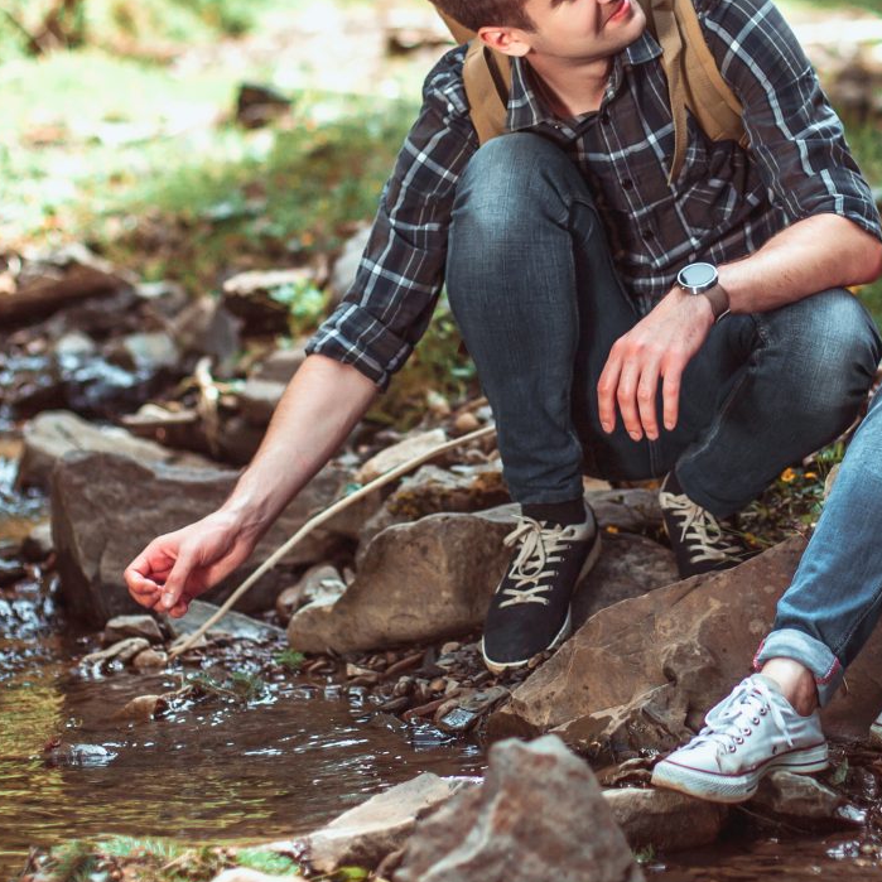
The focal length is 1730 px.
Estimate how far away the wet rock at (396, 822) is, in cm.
255.7
